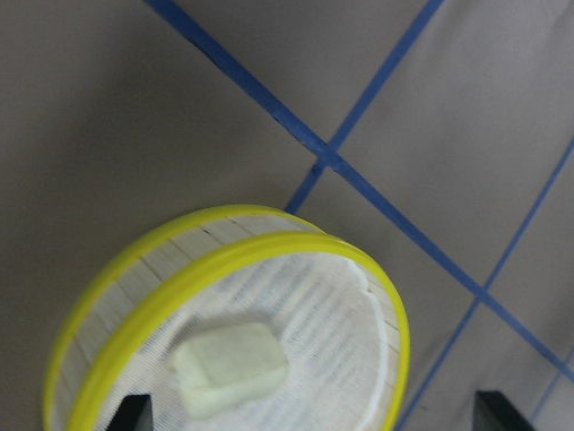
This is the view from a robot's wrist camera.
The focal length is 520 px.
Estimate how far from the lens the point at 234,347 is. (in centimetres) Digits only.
30.9
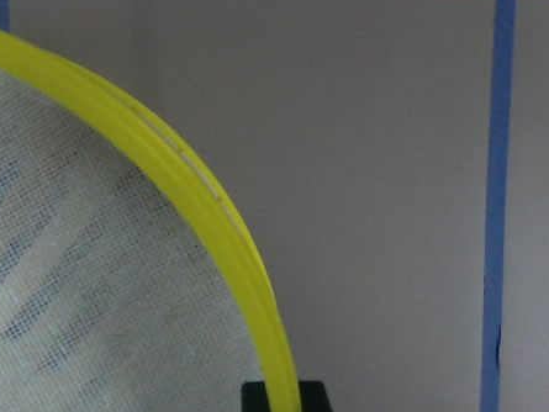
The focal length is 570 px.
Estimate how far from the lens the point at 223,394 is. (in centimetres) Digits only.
15.6
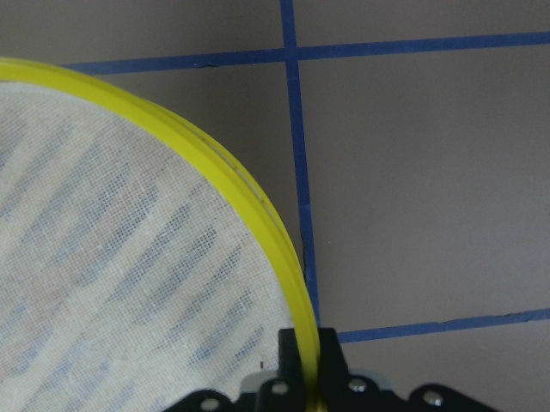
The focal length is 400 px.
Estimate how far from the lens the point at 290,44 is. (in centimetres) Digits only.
31.1
